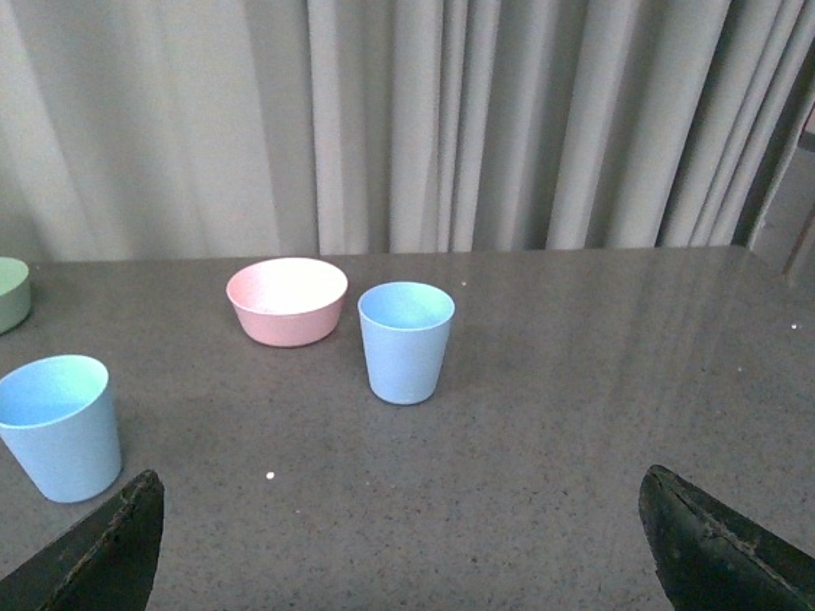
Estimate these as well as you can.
gripper aperture needed for the blue cup at pixel <404, 314>? Reply in plain English.
Answer:
6.5 centimeters
How long is the blue cup at pixel <404, 314>, measured along its longest visible side? Reply in plain English.
Answer:
Approximately 10.5 centimeters.
